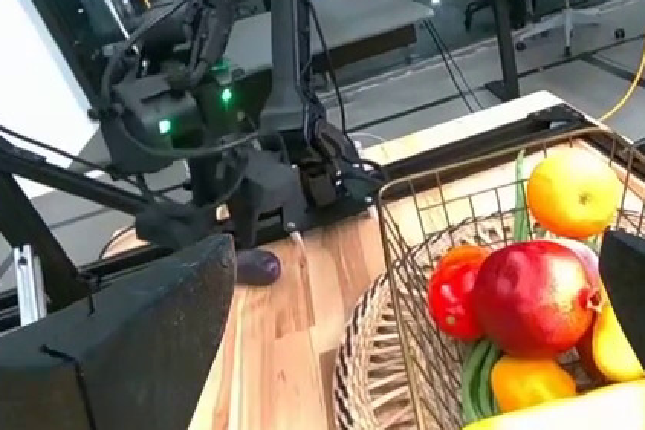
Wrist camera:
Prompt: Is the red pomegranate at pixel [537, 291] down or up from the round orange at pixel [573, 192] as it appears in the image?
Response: down

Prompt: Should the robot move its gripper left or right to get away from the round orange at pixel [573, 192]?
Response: left

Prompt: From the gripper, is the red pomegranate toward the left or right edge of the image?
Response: right

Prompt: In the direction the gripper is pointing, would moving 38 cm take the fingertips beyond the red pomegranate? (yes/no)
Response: yes

